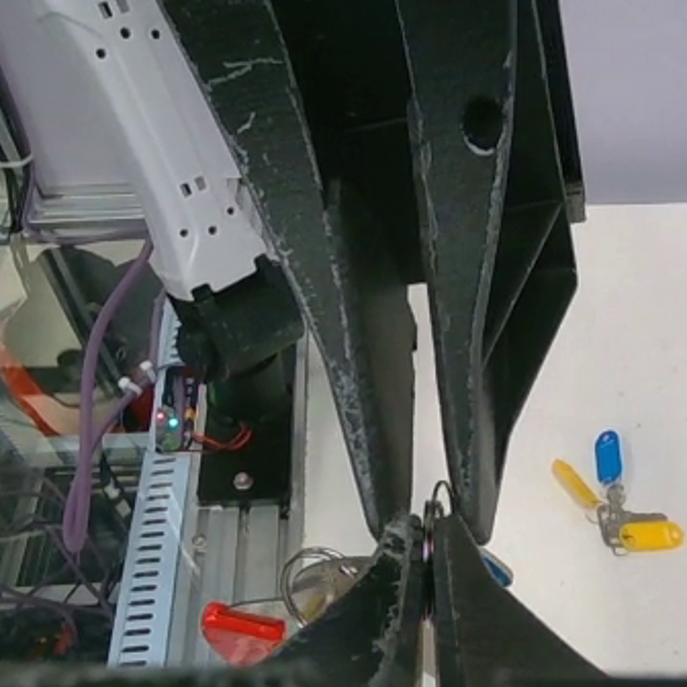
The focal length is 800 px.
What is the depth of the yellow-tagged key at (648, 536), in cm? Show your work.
Physical span ≈ 4.8 cm
Opposite edges: (620, 538), (683, 534)
Apparent span = √((683 − 620)² + (538 − 534)²) = 63 px
Distance from the camera = focal length × physical span ÷ apparent span = 800 × 4.8 ÷ 63 = 61.0 cm
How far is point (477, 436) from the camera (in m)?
0.157
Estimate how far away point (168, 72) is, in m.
0.466
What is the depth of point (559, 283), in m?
0.192
